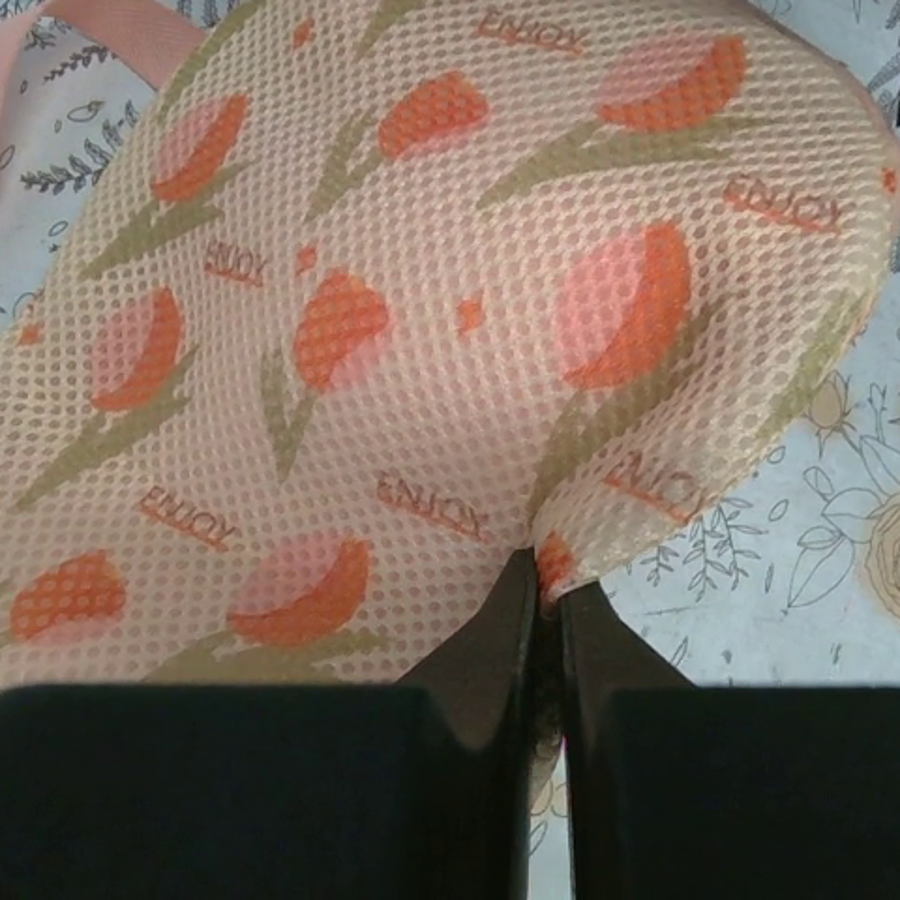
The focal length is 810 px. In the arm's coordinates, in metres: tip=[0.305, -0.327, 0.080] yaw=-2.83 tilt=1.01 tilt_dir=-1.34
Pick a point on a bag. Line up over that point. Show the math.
Bag: at (447, 314)
Spot straight below the gripper: (525, 561)
Error right in the picture ≈ -0.019 m
Error up in the picture ≈ 0.041 m
Picture right, in the arm's axes = (cos(yaw), sin(yaw)) = (cos(-2.83), sin(-2.83)) = (-0.952, -0.307)
Picture up, in the arm's axes = (-sin(yaw), cos(yaw)) = (0.307, -0.952)
Move = error right · picture right + error up · picture up = -0.019 · (-0.952, -0.307) + 0.041 · (0.307, -0.952) = (0.031, -0.033) m
Goal = tip + move = (0.305, -0.327) + (0.031, -0.033) = (0.336, -0.360) m
Length of the move = √(0.031² + (-0.033)²) = 0.045 m
Lined up before moving (within 0.02 m)? 0.045 ≥ 0.02, so no
